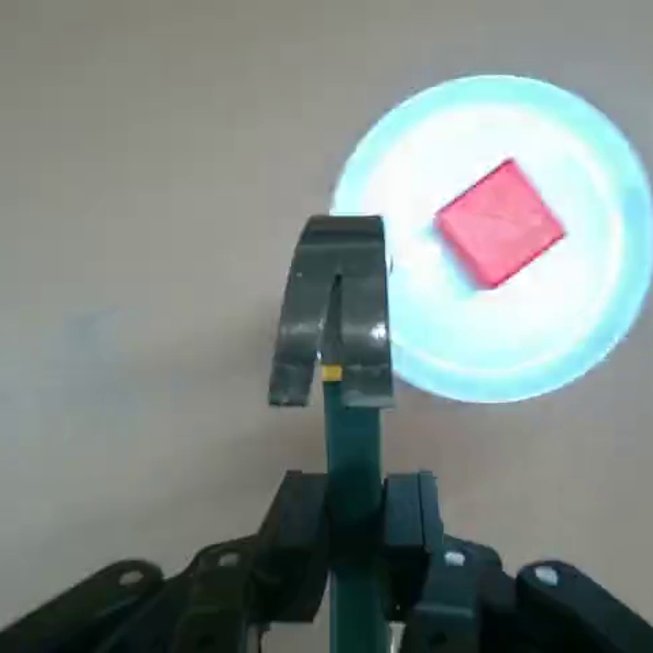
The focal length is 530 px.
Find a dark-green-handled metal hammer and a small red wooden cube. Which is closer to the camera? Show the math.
Dark-green-handled metal hammer: at (355, 456), depth ≈ 12.0 cm
Small red wooden cube: at (501, 225), depth ≈ 26.8 cm
Depths: 12.0 < 26.8
Closer to the camera: dark-green-handled metal hammer
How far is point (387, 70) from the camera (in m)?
0.312
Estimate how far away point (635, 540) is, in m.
0.330
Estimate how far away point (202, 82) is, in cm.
31.3
